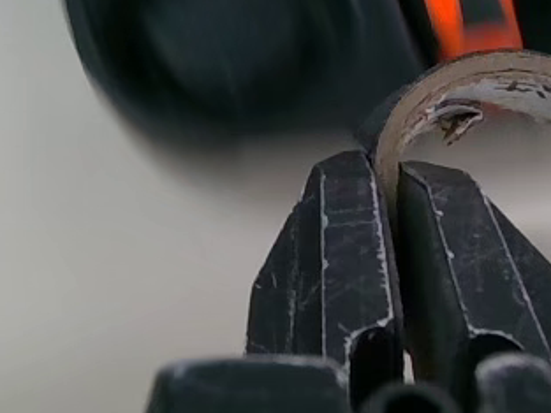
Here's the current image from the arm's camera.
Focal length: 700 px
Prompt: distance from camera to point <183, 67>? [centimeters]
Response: 15.4 centimetres

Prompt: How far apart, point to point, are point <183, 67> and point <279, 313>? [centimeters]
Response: 9.7 centimetres

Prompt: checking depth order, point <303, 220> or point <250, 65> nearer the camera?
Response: Point <303, 220>

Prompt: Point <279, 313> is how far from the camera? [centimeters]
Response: 6.9 centimetres

